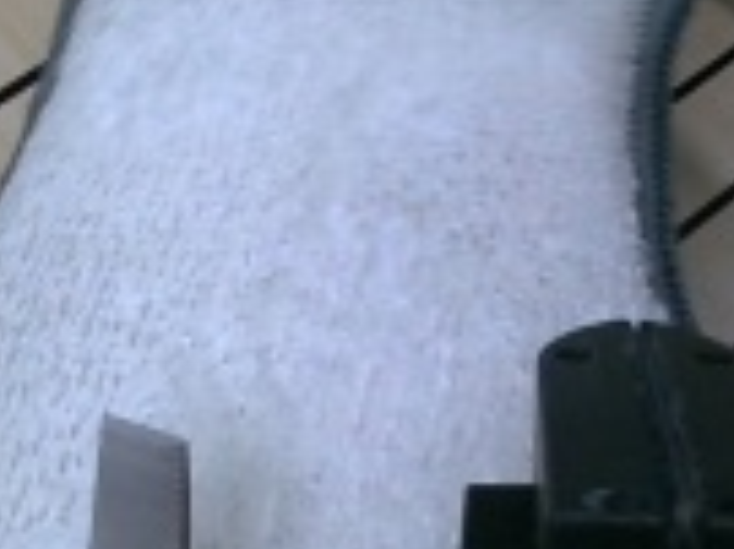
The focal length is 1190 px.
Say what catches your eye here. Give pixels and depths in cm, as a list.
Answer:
- white sponge [367,198]: 13.3 cm

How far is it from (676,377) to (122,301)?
2.53 inches

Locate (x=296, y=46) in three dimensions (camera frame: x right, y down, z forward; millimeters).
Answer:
(-9, -30, 158)

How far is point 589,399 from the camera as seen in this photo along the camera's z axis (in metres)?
0.09

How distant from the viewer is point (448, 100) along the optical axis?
14.6 cm

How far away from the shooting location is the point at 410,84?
0.499 ft

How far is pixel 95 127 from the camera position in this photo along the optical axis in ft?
0.51

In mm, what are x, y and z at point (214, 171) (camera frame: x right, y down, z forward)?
(-18, -12, 149)

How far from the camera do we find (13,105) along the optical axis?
23.7 cm

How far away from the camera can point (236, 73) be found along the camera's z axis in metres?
0.16

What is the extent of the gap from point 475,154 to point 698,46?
0.331 feet

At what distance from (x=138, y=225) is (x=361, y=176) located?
2.8 cm

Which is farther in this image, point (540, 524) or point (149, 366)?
point (149, 366)

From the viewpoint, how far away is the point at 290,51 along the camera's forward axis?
0.16 metres

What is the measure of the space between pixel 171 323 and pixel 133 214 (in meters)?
0.03

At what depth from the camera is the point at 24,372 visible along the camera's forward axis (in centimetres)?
13.6
